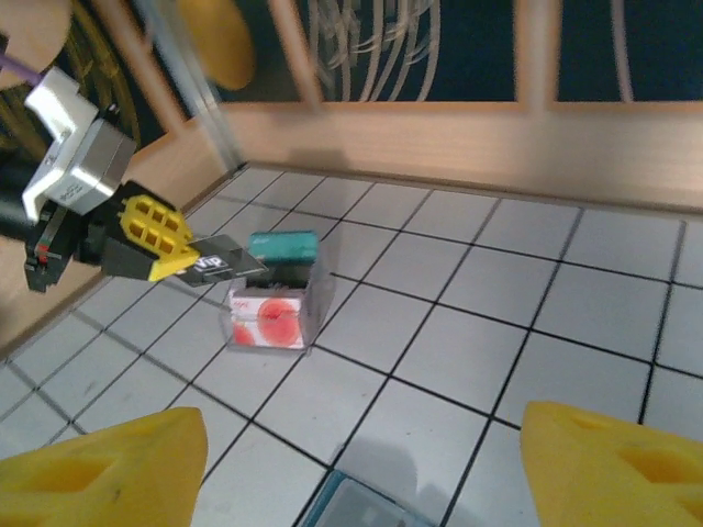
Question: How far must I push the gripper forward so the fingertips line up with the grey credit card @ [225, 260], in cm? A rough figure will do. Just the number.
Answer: 24

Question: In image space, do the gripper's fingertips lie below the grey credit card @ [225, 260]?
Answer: yes

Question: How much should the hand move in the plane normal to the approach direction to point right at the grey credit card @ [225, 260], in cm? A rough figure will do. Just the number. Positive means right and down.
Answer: [-10, 7]

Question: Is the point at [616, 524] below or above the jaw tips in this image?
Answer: below

